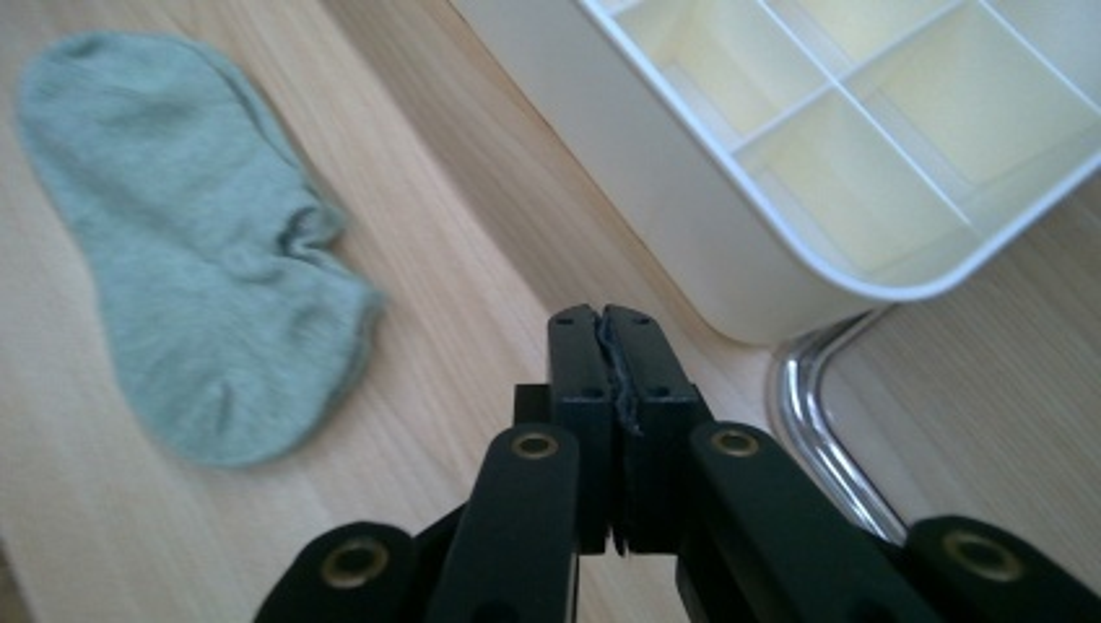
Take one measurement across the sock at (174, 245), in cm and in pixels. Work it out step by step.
Actual span ≈ 7.8 cm
Edges: (97, 283), (307, 181)
Span in pixels = √((307 - 97)² + (283 - 181)²) = 233 px
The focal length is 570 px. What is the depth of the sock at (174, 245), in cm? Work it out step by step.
Depth = focal length × actual span / span in pixels = 570 × 7.8 / 233 = 19.1 cm
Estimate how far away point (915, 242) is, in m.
0.184
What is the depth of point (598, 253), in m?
0.203
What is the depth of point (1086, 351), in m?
0.204
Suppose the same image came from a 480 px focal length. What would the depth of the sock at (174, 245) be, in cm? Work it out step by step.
Depth = focal length × actual span / span in pixels = 480 × 7.8 / 233 = 16.1 cm
